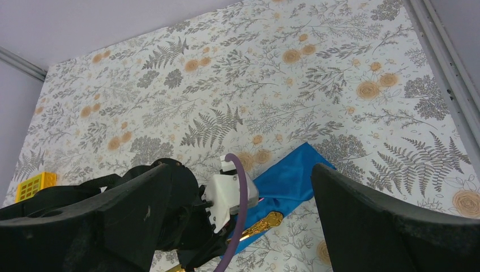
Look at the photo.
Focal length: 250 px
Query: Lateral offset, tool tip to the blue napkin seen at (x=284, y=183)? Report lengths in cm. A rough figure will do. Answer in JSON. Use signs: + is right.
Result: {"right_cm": 8}
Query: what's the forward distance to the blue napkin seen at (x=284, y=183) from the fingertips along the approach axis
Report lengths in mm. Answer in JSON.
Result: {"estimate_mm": 135}
